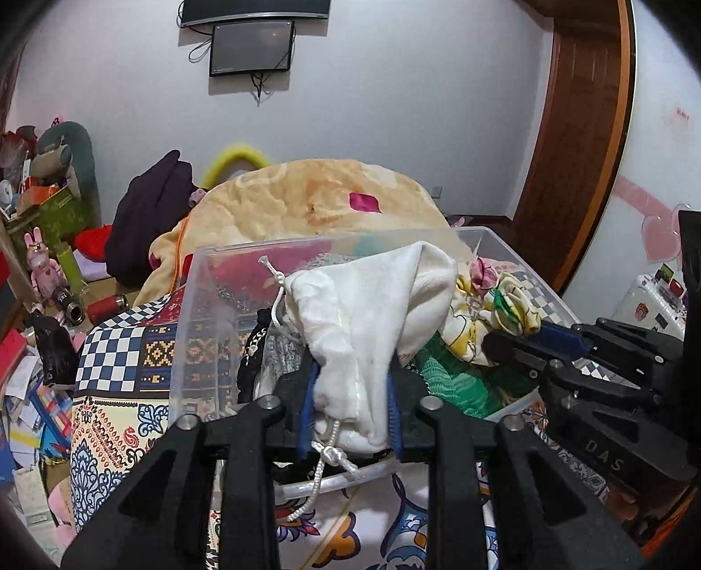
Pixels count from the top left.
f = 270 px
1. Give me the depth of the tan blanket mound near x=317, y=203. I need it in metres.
Approximately 0.671 meters.
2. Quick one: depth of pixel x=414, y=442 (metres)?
The camera is 0.065 meters from pixel x=414, y=442.
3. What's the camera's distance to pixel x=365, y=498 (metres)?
Somewhere near 0.129 meters.
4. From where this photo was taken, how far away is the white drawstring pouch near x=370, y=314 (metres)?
Roughly 0.118 meters.
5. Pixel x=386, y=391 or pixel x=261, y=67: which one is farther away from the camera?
I think pixel x=261, y=67.
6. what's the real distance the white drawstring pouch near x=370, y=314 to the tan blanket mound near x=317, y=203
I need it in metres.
They're about 0.602 meters apart.
